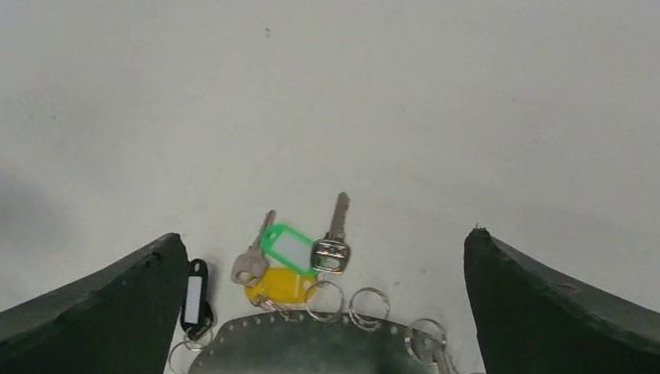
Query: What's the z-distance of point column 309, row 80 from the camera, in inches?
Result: Approx. 14.4 in
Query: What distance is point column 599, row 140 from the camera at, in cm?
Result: Approx. 27.0 cm
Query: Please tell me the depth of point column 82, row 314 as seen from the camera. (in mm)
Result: Approx. 86 mm
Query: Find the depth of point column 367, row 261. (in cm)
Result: Approx. 29.2 cm
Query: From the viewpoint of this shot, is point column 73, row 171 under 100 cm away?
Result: Yep
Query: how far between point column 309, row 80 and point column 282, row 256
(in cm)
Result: Approx. 13.8 cm
